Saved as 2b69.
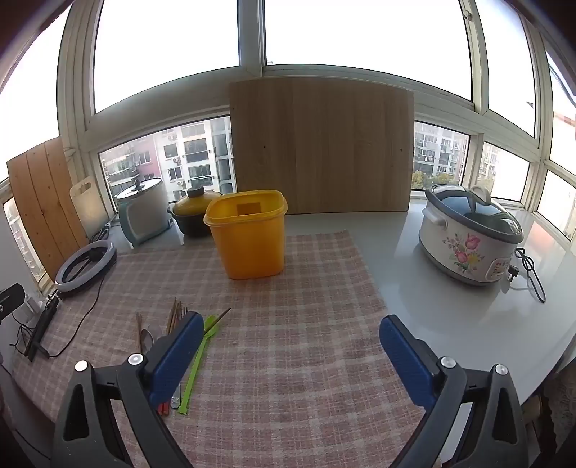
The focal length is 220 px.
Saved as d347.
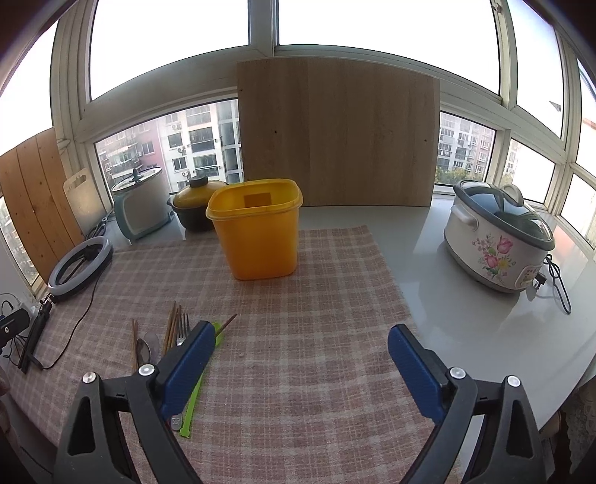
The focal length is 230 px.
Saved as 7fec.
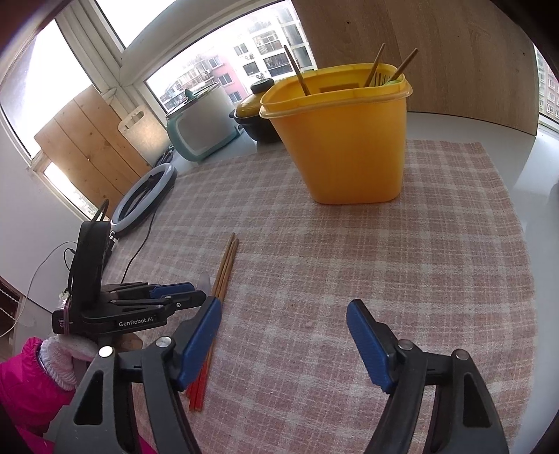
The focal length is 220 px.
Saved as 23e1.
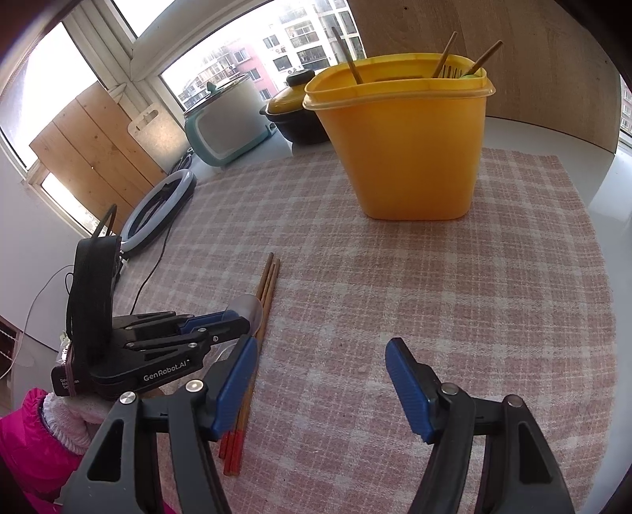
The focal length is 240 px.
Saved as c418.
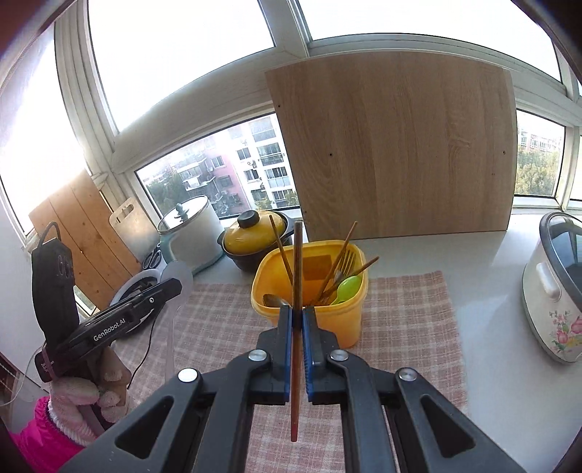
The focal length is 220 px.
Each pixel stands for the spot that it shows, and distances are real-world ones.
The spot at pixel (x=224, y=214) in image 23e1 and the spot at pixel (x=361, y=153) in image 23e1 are 0.257 meters apart.
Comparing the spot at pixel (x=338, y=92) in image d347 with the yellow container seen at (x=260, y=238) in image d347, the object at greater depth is the spot at pixel (x=338, y=92) in image d347.
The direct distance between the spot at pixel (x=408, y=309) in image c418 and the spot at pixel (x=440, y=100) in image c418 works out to 0.408 meters.
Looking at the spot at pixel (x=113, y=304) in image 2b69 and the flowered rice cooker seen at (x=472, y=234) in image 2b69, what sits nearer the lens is the flowered rice cooker seen at (x=472, y=234) in image 2b69.
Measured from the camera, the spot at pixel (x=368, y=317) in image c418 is 0.360 meters away.
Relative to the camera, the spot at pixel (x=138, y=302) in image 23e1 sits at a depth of 0.334 meters.
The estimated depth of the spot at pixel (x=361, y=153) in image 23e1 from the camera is 0.167 meters.
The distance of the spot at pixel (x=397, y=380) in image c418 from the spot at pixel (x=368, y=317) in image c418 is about 0.318 meters.
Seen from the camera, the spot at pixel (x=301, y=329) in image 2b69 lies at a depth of 0.336 meters.
